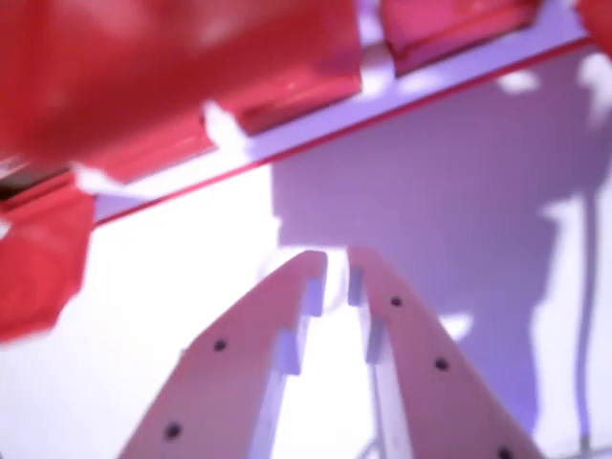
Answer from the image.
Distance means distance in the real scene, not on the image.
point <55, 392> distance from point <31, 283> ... 10 centimeters
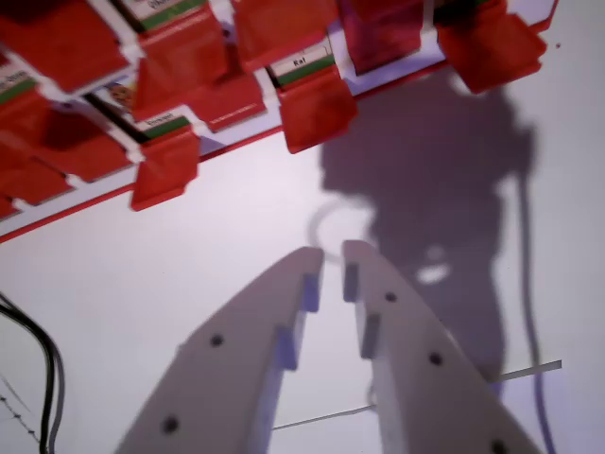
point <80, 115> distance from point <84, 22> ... 4 centimeters
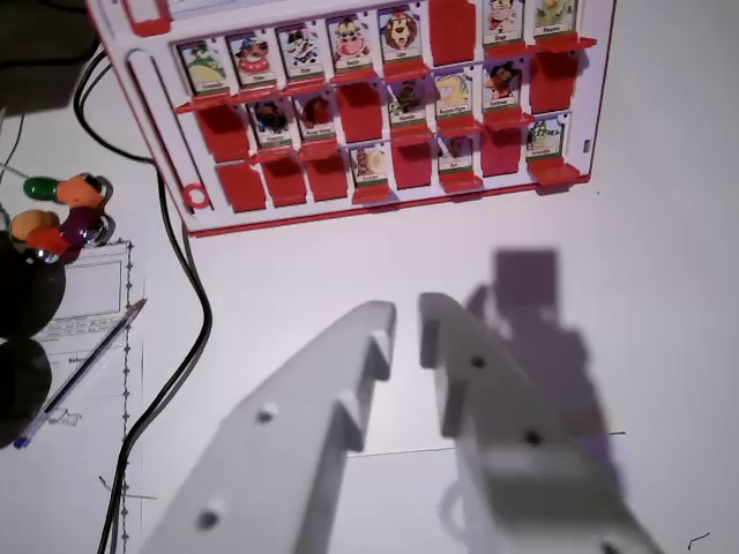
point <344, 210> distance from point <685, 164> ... 25 centimeters
